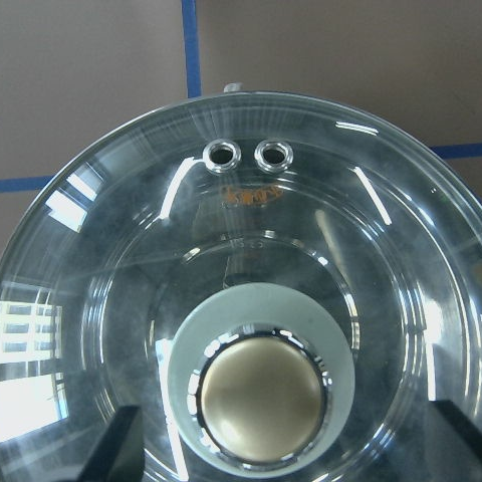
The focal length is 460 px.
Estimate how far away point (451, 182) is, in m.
0.192
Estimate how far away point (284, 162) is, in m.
0.215
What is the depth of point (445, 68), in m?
0.348
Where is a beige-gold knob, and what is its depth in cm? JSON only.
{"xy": [261, 396], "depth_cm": 14.0}
